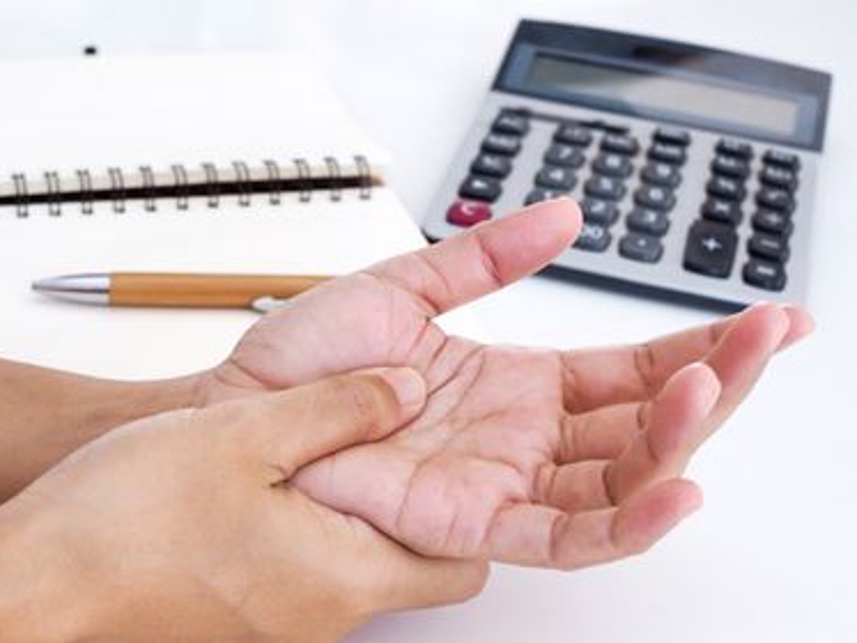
In this image, is the pen over 100 centimetres away from the camera?
1: Yes
2: No
-> 2
I want to know how far the spot at pixel (274, 632) is from the camera.
1: 63 centimetres
2: 128 centimetres
-> 1
Is it the case that the calculator lies farther from the camera than the spot at pixel (550, 226)?
1: No
2: Yes
-> 2
how much farther is the notebook spiral binding at (145, 187) compared to the spot at pixel (88, 474)
1: 9 centimetres
2: 19 centimetres
-> 2
Give me the range from the camera to the spot at pixel (596, 246).
1: 81 centimetres
2: 54 centimetres
3: 120 centimetres
-> 1
